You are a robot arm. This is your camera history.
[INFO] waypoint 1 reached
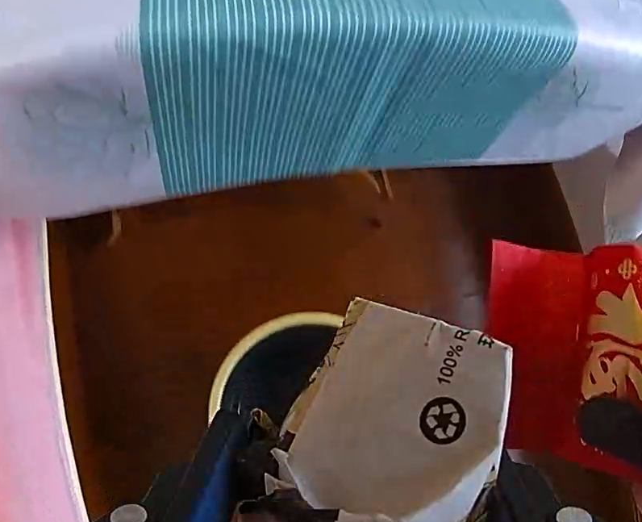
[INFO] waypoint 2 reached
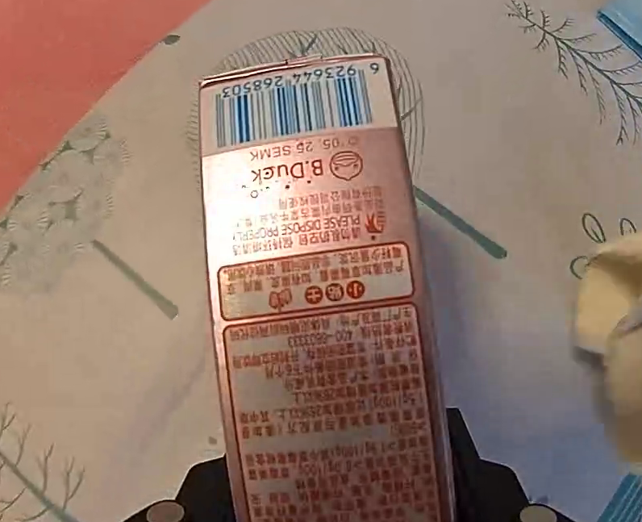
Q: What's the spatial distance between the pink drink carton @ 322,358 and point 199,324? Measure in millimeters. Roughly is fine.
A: ~85 mm
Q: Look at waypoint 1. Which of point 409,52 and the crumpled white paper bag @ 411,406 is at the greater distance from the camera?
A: Point 409,52 sits farther back.
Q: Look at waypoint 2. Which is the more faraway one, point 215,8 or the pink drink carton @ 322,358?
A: Point 215,8, by depth.
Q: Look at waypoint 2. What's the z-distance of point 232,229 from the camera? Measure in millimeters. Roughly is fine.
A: Point 232,229 sits about 81 mm away.
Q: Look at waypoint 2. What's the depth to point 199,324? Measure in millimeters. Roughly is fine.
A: Somewhere near 153 mm.
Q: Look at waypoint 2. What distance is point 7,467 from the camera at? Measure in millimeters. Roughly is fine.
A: Point 7,467 sits about 137 mm away.
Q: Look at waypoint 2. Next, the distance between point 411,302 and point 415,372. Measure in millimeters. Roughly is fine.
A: Estimated: 11 mm.
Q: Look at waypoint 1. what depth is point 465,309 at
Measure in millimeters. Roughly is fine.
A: I'd say 898 mm.
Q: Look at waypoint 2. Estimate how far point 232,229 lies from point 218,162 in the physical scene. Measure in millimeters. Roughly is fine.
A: My estimate is 12 mm.
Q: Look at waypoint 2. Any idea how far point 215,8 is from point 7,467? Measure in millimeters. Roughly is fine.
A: Around 196 mm.
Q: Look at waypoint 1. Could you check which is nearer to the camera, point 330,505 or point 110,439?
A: It's point 330,505.
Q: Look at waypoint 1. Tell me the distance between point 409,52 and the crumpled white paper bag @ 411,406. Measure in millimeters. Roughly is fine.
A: Looks like 189 mm.
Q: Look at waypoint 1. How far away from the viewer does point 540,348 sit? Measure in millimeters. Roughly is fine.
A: Maybe 180 mm.
